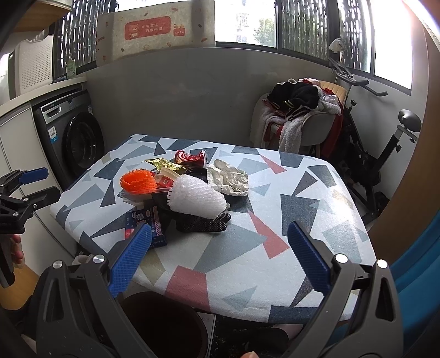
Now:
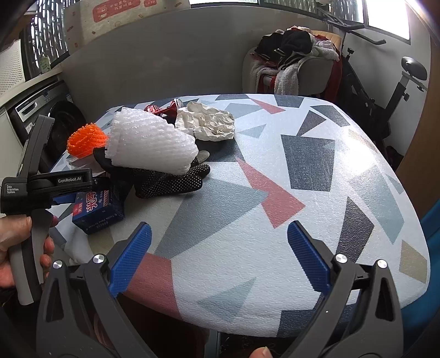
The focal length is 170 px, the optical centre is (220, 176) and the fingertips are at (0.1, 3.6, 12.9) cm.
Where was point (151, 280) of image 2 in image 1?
[192, 286]
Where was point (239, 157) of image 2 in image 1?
[250, 210]
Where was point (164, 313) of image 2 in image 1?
[195, 307]
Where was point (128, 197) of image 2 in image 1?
[169, 228]
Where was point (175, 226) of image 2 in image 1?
[207, 253]
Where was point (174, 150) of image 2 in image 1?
[214, 206]
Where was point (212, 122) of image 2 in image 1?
[232, 180]
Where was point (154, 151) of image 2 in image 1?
[202, 206]
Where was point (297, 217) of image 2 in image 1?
[284, 254]
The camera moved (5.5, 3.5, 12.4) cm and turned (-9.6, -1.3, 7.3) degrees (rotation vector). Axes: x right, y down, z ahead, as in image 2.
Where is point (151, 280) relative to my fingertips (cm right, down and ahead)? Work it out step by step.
In image 1: (192, 286)
Lens distortion: too large to triangulate
Depth by eye ≈ 15.2 cm
Right of the camera ≈ -7.6 cm
Down from the camera ≈ 11.5 cm
From the fingertips = (right, down, depth) - fingertips = (-7.6, 11.5, 15.2) - (0.1, 3.6, 12.9) = (-7.7, 7.9, 2.3) cm
If I closed now, would that point be between the fingertips? no
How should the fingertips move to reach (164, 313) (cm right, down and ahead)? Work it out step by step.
In image 1: (195, 307)
Lens distortion: too large to triangulate
Depth by eye ≈ 13.3 cm
Right of the camera ≈ -6.1 cm
Down from the camera ≈ 15.1 cm
From the fingertips = (right, down, depth) - fingertips = (-6.1, 15.1, 13.3) - (0.1, 3.6, 12.9) = (-6.2, 11.5, 0.4) cm
If I closed now, would that point be between the fingertips? no
